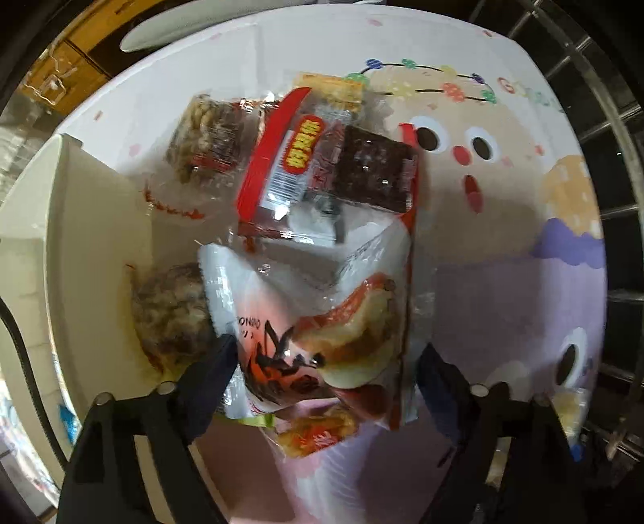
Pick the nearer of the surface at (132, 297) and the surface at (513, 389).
The surface at (132, 297)
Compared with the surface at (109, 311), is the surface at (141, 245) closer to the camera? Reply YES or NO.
NO
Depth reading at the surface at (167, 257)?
13 centimeters
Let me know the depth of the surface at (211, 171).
12 centimeters
